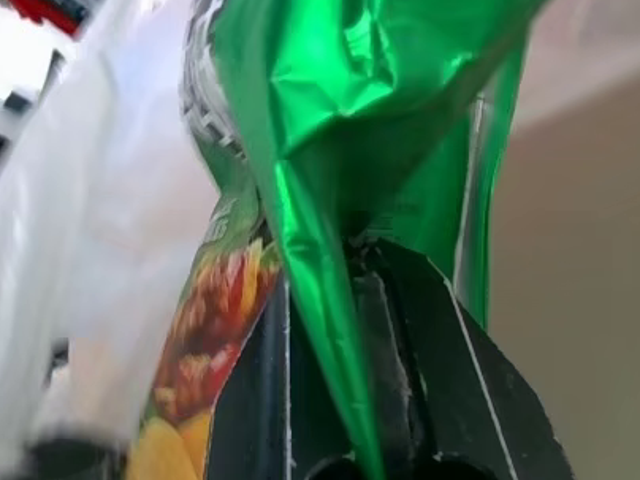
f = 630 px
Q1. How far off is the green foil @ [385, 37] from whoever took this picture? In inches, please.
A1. 2.5 inches

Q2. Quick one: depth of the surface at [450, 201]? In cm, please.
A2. 9.5 centimetres

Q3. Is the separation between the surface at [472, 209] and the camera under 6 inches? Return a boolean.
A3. true

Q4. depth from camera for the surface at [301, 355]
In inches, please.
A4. 2.5 inches

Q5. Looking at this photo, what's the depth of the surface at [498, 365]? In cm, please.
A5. 6.8 centimetres

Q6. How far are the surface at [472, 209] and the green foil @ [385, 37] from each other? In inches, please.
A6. 1.7 inches

